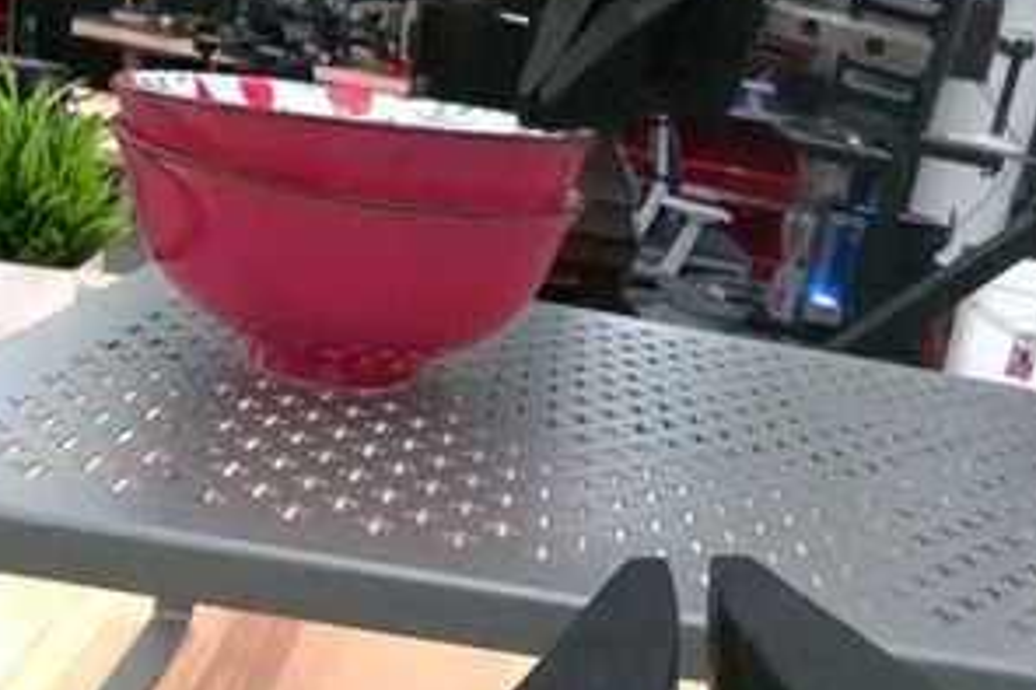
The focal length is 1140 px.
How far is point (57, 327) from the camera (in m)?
0.287
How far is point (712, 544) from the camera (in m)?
0.236
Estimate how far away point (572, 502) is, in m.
0.244
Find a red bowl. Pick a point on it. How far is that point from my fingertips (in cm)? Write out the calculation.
Where the fingertips would meet: at (699, 620), depth ~ 11.0 cm
Red bowl: at (362, 285), depth ~ 24.9 cm
Forward = object depth - fingertip depth = 24.9 - 11.0 = 13.9 cm
Right of the fingertips ~ -6.1 cm
Down from the fingertips ~ -4.9 cm
Straight-line distance = sqrt(forward**2 + right**2 + down**2) = sqrt(13.9**2 + (-6.1)**2 + (-4.9)**2) = 16.0 cm
